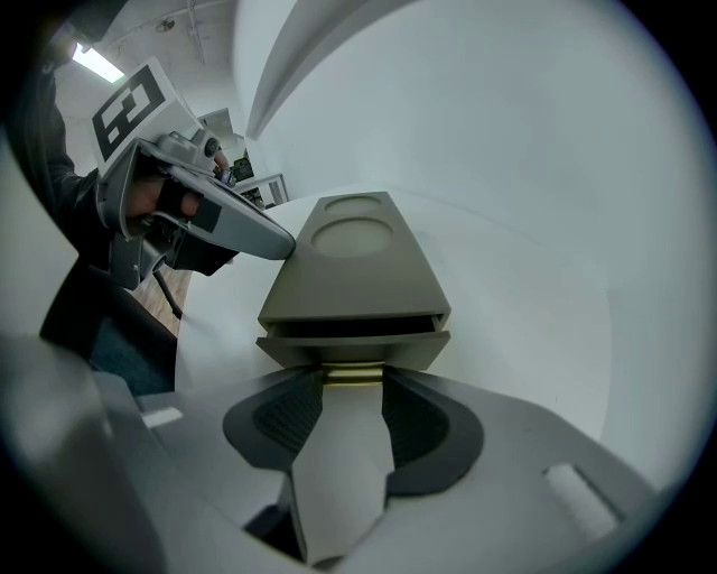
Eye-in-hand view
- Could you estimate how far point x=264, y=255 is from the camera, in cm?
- 11.7 centimeters.
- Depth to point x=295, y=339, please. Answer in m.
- 0.099 meters.
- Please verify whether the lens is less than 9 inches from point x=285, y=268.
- Yep.
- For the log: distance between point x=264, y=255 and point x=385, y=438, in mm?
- 164 millimeters.
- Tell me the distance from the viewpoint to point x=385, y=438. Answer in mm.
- 97 millimeters.
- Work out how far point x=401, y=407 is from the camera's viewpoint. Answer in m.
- 0.081 meters.
